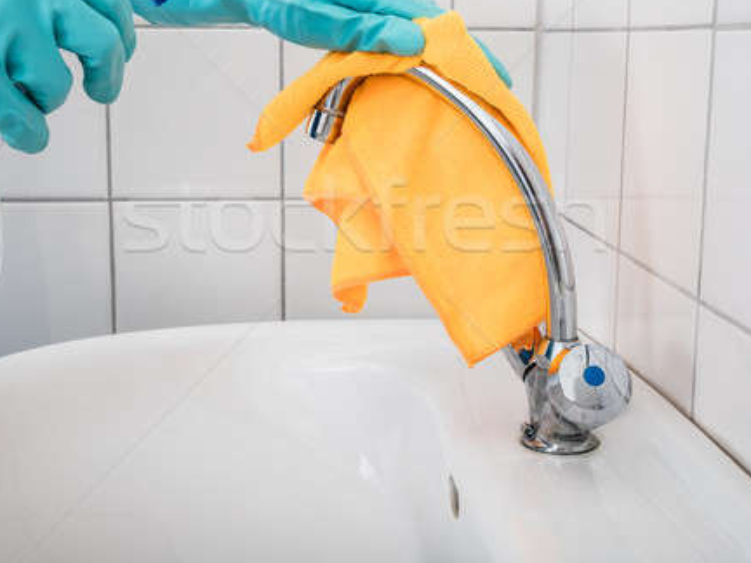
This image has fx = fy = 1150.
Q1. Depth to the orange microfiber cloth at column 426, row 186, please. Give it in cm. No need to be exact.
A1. I'd estimate 70 centimetres.

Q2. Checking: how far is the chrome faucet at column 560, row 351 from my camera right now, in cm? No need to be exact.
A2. That's 68 centimetres.

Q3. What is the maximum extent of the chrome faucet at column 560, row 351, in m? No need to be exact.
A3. Around 0.25 metres, longest side.

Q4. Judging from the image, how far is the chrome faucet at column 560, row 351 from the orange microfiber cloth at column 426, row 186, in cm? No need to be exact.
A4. I get 13 centimetres.

